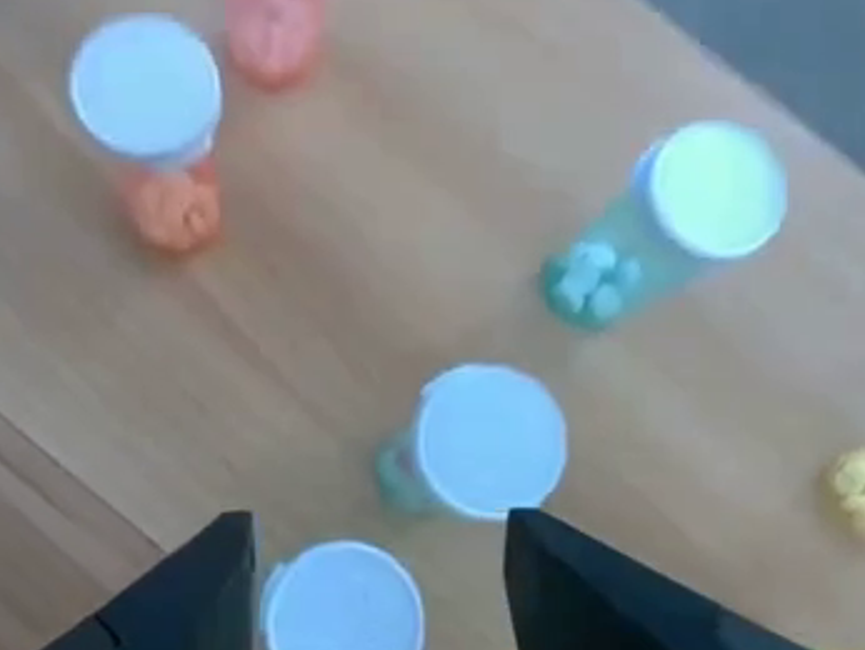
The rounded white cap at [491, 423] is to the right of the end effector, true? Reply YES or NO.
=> YES
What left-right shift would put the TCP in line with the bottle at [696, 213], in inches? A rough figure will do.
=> 2 right
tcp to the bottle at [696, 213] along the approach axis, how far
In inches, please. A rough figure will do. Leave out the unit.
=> 2
